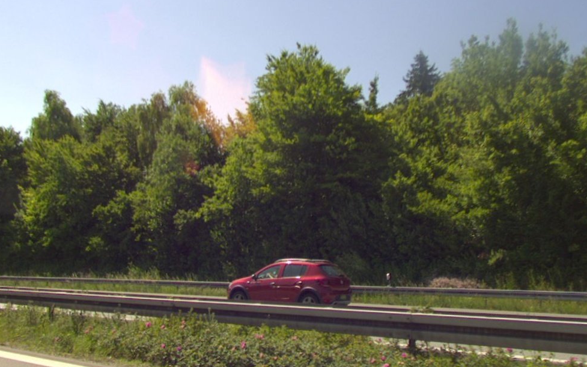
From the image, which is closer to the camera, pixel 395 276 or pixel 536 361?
pixel 536 361

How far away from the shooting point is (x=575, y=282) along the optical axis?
1059 inches

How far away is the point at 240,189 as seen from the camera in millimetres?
38442

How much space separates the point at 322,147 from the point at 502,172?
32.1 ft

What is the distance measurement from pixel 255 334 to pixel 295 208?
28.1 metres

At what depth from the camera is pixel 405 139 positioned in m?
37.3

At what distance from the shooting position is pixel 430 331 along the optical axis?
22.6ft

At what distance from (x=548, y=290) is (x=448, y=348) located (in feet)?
68.6

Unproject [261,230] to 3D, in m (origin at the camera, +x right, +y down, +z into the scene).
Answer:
(-2.09, 2.90, 37.66)

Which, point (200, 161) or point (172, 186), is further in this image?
point (200, 161)

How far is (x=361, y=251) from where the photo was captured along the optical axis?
33.4 metres

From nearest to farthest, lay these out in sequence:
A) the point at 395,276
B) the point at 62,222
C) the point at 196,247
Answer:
the point at 395,276
the point at 196,247
the point at 62,222

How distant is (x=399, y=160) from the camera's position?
118 ft

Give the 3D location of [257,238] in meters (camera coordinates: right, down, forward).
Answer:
(-2.31, 3.37, 37.94)

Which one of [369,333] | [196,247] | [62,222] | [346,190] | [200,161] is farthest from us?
[62,222]

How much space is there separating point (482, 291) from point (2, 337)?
62.9 feet

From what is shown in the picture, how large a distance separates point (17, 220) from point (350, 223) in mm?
33843

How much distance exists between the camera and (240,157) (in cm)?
3909

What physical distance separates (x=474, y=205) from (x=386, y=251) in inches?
191

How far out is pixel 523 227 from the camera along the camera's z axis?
28.0 meters

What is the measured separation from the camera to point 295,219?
3450cm

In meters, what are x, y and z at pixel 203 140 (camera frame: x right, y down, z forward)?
(-6.98, -3.25, 46.48)

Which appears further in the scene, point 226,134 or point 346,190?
point 226,134
